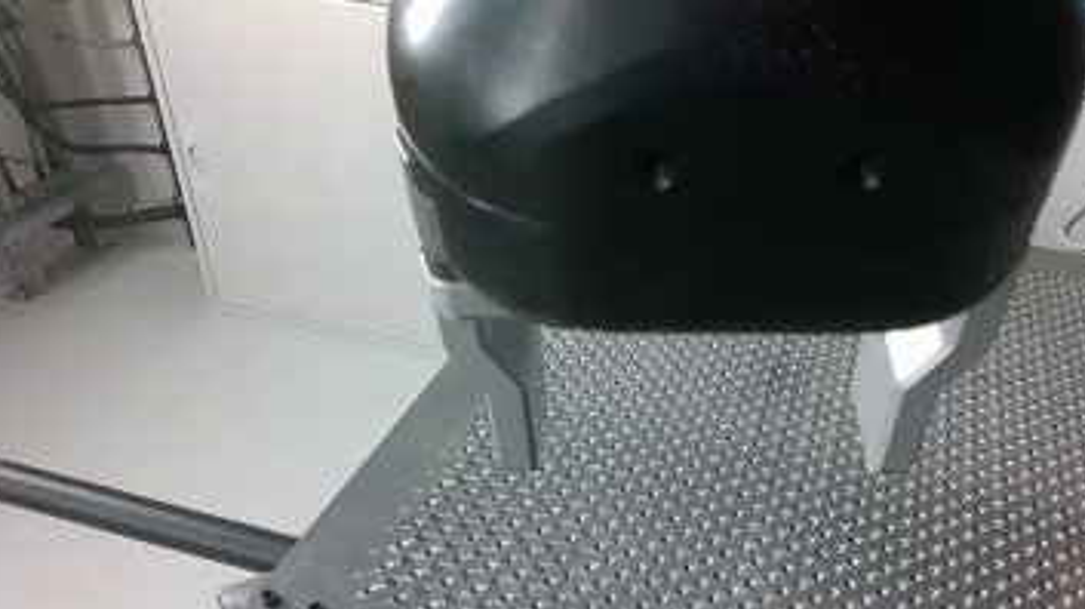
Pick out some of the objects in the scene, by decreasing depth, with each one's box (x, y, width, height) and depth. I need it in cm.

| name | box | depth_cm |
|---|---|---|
| black cylindrical tube | [55, 203, 132, 28] | 226.0 |
| white cabinet | [141, 0, 299, 351] | 175.4 |

